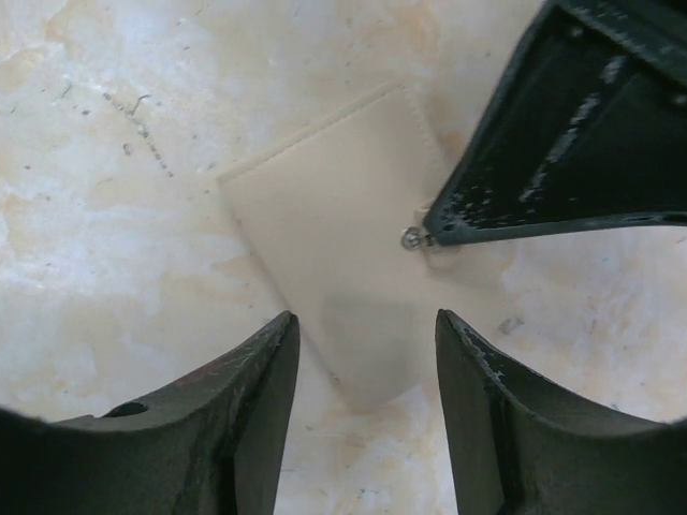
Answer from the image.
Q1. How far apart, point to point, are the spot at pixel column 41, row 369 and the spot at pixel column 317, row 283?
A. 21.3 centimetres B. 9.9 centimetres
A1. B

Q2. How far are the spot at pixel column 155, row 266 and the spot at pixel column 140, row 323 from each other?
A. 1.1 centimetres B. 2.1 centimetres
A2. B

Q3. How far does the spot at pixel column 155, row 266 lie from the point of view of this shot?
A. 17.0 centimetres B. 24.5 centimetres C. 35.3 centimetres
A3. A

Q4. Are the camera and the spot at pixel column 317, row 283 separated by more than 32 centimetres?
A. No B. Yes
A4. A

Q5. Is the spot at pixel column 233, row 52 more distant from the camera than 9 centimetres?
A. Yes B. No
A5. A

Q6. distance the spot at pixel column 233, row 52 and the spot at pixel column 0, row 171
A. 8.3 centimetres B. 13.0 centimetres
A6. A

Q7. Please tell me the depth of the spot at pixel column 0, row 171 as seen from the camera.
A. 64.9 centimetres B. 31.6 centimetres C. 133.4 centimetres D. 15.3 centimetres
A7. D

